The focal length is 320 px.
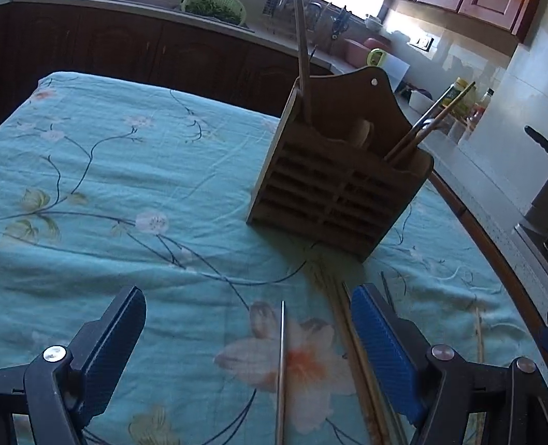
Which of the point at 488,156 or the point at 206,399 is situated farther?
the point at 488,156

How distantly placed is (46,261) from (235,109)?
47.8cm

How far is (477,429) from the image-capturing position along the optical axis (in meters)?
0.24

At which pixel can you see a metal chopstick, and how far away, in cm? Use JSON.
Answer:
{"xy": [281, 398], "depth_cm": 21.9}

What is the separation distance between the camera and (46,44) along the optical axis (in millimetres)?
972

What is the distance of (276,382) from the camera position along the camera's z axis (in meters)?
0.23

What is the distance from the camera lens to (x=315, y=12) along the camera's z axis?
1481 mm

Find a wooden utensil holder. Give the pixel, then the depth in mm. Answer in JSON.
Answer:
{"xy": [340, 181], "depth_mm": 332}

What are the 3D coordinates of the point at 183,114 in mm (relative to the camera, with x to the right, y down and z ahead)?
(-150, -180, 515)

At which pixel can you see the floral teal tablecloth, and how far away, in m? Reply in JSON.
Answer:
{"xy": [62, 212], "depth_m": 0.267}

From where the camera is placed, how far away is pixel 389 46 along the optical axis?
5.544 feet

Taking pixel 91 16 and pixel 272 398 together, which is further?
pixel 91 16

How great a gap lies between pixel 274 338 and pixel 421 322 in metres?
0.19

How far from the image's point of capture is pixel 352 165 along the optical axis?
0.32m

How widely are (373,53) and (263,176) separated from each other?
1281mm

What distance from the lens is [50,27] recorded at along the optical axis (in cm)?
93.0

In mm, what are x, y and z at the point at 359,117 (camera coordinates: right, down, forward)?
(95, -113, 337)

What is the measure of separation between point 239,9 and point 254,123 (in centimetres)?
115.6

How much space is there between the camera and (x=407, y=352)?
0.08m

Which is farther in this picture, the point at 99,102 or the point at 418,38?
the point at 418,38
